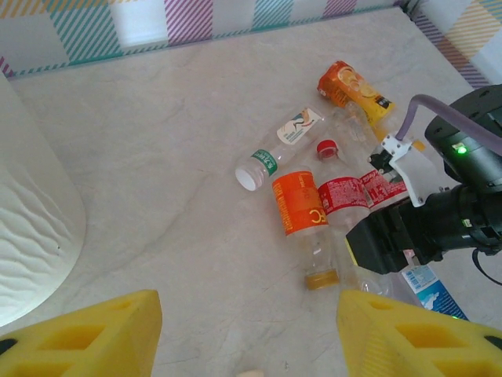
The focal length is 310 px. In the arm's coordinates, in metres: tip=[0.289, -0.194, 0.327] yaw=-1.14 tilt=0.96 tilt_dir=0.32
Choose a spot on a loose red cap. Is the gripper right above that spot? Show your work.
Loose red cap: at (327, 148)
Spot straight below the gripper: (208, 344)
Offset right in the picture: about 0.167 m
Offset up in the picture: about 0.269 m
Picture right, in the arm's axes = (cos(yaw), sin(yaw)) = (cos(-1.14), sin(-1.14)) = (0.418, -0.909)
Picture up, in the arm's axes = (-sin(yaw), cos(yaw)) = (0.909, 0.418)
Move = offset right * picture right + offset up * picture up = 0.167 * (0.418, -0.909) + 0.269 * (0.909, 0.418) = (0.314, -0.039) m
Goal = tip + move = (0.289, -0.194) + (0.314, -0.039) = (0.603, -0.233) m
Distance to move = sqrt(0.314^2 + (-0.039)^2) = 0.316 m
Lined up (within 0.02 m)? 0.316 >= 0.02, so no
